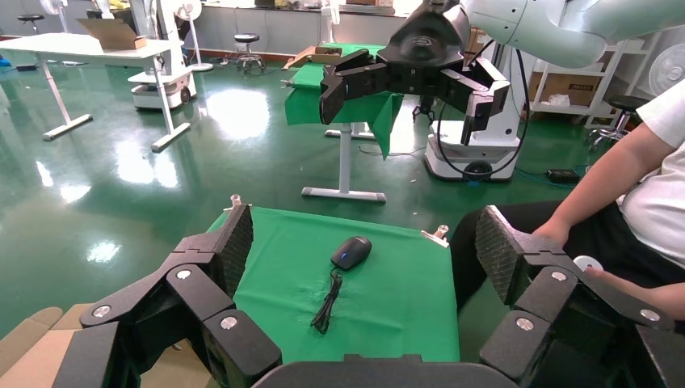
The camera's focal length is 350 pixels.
From this vantage point, how far off is the surface at (366, 204)?
1: 305.6 inches
2: 126.5 inches
3: 81.4 inches
4: 196.7 inches
-> 3
From the camera, how far is the mouse at (352, 253)?
1: 29.0 inches
2: 135.5 inches
3: 62.6 inches
4: 293.0 inches
-> 1
What's the distance from my viewpoint to the surface at (339, 231)?
1: 33.5 inches
2: 73.2 inches
-> 1
How far is the surface at (319, 260) from me, looking through this camera?
1: 55.7 inches
2: 30.0 inches
-> 2
How much distance separates the camera from the surface at (359, 282)?
1: 28.1 inches
2: 13.0 inches
3: 41.2 inches
4: 19.1 inches
-> 1
